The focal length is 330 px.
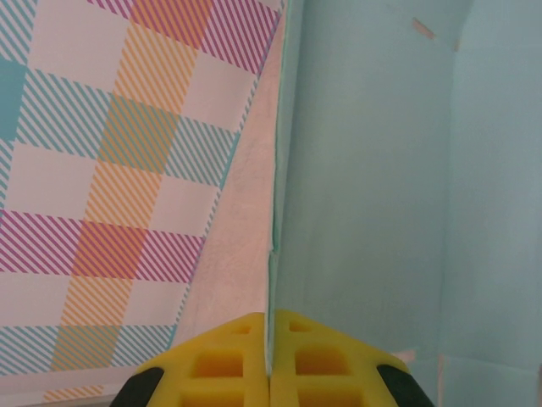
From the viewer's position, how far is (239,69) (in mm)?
463

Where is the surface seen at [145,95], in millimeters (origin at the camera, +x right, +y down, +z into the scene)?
(-155, -140, 425)

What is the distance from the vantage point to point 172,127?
0.46m

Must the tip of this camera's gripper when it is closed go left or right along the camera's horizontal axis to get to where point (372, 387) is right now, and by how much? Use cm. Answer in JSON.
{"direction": "right", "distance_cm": 1.7}

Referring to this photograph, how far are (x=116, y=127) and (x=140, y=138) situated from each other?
0.03m

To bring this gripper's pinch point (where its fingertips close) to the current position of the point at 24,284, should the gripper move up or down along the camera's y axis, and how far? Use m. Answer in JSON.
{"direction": "down", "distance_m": 0.073}

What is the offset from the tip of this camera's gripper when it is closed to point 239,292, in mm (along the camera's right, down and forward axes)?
(-33, 68, 300)

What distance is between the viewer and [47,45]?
36.4 centimetres

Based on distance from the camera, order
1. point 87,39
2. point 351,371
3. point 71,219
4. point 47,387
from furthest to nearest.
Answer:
point 47,387 → point 71,219 → point 87,39 → point 351,371

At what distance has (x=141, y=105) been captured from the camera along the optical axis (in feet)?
1.40

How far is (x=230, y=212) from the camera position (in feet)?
1.47

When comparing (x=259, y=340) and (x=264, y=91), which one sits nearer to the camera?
(x=259, y=340)

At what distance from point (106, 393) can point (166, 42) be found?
1.891 feet

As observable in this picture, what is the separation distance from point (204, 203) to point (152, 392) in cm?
47.1

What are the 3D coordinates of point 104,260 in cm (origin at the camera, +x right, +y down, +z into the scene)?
(-23.6, 8.2, 48.3)

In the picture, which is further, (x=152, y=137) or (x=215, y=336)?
(x=152, y=137)

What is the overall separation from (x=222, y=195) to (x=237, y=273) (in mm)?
126

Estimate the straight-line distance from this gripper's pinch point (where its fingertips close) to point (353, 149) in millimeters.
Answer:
66

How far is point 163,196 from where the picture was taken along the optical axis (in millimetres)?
486

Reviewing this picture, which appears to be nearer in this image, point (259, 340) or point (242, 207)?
point (259, 340)

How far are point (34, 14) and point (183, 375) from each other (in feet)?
1.43

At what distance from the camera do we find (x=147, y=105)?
0.43 metres

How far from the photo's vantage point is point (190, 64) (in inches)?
17.13

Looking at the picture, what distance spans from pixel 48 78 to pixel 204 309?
34.3 centimetres

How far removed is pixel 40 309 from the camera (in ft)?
1.54

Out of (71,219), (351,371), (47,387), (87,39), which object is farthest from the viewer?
(47,387)

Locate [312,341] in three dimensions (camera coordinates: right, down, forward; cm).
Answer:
(1.0, 3.0, 7.2)
